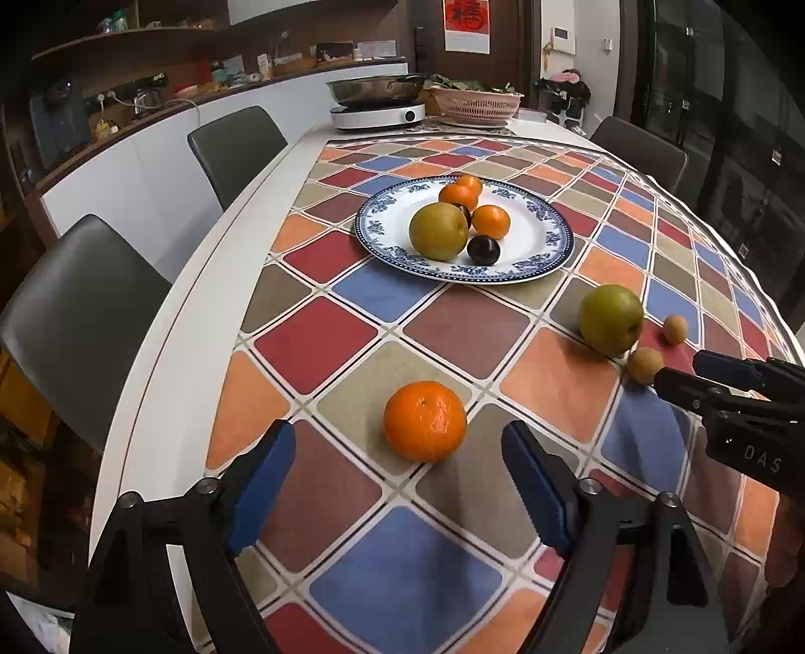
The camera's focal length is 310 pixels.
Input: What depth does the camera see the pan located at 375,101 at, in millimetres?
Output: About 570 mm
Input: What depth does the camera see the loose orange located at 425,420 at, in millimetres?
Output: About 133 mm
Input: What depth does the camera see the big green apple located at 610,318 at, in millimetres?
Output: About 158 mm
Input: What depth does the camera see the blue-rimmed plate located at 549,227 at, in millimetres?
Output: About 273 mm
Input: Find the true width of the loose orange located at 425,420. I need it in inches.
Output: About 1.6 in
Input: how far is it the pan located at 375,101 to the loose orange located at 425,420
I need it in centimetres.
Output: About 75.1 cm
